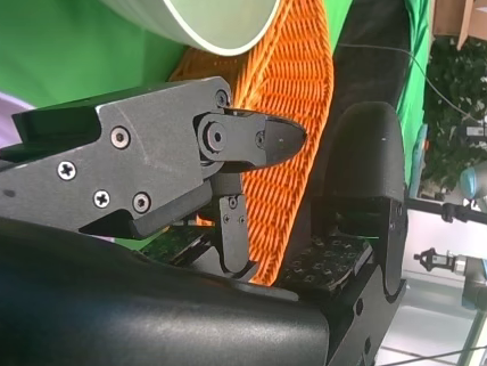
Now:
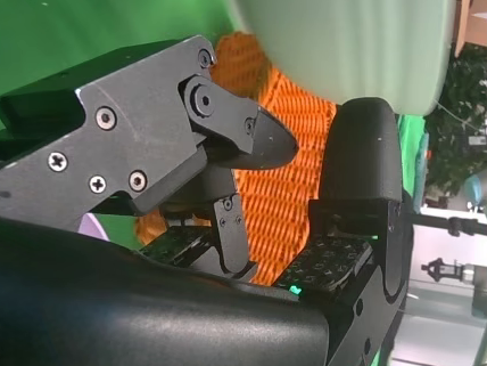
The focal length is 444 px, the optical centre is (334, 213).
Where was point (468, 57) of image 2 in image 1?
[470, 53]
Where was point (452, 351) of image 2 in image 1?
[440, 341]
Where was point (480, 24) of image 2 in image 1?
[484, 18]
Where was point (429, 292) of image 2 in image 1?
[421, 282]
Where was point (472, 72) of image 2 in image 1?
[474, 68]
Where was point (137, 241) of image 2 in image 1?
hidden
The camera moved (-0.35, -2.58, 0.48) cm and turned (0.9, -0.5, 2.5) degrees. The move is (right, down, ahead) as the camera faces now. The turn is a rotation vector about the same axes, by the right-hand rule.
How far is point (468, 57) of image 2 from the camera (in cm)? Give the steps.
Same point in image 1: (470, 53)
Lens distortion: small
Without the rotation = (470, 53) rotated by (-0.9, 0.5, -2.5) degrees = (467, 55)
Shift in y = 55 - 57 = -2 px, too small to triangulate
Depth ≈ 408.6 cm
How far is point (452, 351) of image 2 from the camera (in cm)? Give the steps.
Same point in image 1: (440, 341)
Lens distortion: small
Without the rotation = (440, 341) rotated by (-0.9, 0.5, -2.5) degrees = (450, 344)
Shift in y = 344 - 351 = -7 px, too small to triangulate
Depth ≈ 177.1 cm
